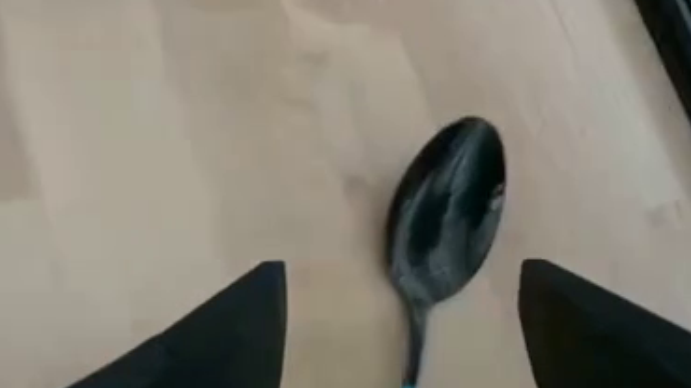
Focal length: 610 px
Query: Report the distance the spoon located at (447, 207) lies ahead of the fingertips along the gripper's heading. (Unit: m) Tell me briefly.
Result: Approximately 0.077m.
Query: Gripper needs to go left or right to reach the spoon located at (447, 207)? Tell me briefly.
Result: I'd say right.
